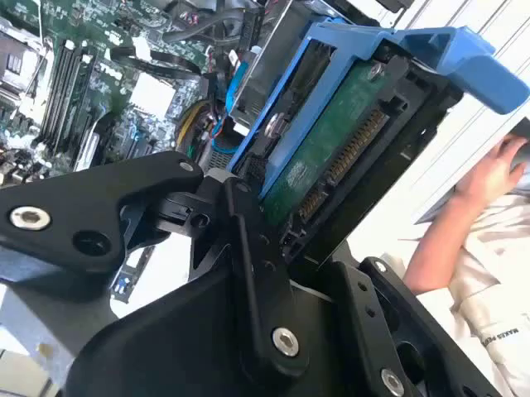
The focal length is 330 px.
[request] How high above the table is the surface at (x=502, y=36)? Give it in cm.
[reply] approx. 0.0 cm
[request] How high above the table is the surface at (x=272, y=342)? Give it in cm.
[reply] approx. 38.9 cm
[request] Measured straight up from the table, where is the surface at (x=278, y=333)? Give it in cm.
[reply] approx. 38.6 cm
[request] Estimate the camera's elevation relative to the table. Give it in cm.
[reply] approx. 42.6 cm
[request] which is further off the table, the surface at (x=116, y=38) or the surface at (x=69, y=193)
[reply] the surface at (x=69, y=193)
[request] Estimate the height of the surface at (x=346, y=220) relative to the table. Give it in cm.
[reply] approx. 34.7 cm
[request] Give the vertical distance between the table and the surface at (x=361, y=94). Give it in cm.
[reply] approx. 33.0 cm
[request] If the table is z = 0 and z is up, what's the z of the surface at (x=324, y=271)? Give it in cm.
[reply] approx. 34.9 cm
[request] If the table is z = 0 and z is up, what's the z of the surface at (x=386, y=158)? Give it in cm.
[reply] approx. 34.7 cm
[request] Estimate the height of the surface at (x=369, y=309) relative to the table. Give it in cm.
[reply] approx. 37.0 cm
